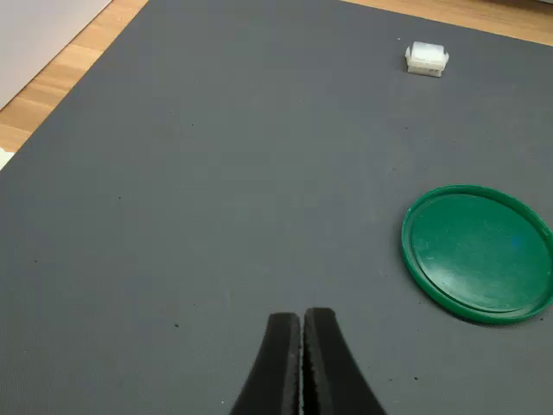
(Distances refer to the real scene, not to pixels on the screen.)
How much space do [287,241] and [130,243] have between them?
3.44 inches

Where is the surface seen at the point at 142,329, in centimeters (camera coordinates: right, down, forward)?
(-6.7, 6.1, 26.3)

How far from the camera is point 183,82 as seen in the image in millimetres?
378

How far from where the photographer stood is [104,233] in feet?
0.977

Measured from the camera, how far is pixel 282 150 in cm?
33.9

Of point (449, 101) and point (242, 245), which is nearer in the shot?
point (242, 245)

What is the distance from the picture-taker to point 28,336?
0.855ft

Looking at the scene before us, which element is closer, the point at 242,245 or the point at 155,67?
the point at 242,245

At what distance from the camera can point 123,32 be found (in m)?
0.414

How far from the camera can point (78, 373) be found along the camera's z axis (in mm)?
250

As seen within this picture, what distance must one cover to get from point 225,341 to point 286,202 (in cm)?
9.2

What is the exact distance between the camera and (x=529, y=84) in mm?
384

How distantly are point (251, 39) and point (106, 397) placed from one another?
0.278 meters

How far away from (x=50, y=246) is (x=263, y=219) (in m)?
0.119

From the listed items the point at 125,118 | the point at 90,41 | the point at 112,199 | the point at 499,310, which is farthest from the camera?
the point at 90,41

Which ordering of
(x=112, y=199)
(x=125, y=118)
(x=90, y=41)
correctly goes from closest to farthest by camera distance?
1. (x=112, y=199)
2. (x=125, y=118)
3. (x=90, y=41)

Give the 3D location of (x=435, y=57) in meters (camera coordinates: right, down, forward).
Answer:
(0.117, -0.110, 0.389)

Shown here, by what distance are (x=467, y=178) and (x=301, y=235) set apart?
11.3cm

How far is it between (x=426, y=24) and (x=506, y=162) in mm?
152

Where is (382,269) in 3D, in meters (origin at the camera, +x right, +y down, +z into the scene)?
(0.057, 0.034, 0.285)

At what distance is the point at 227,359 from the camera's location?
0.254 m

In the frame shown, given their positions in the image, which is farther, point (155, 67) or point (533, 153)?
point (155, 67)

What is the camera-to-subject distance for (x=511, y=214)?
1.004ft
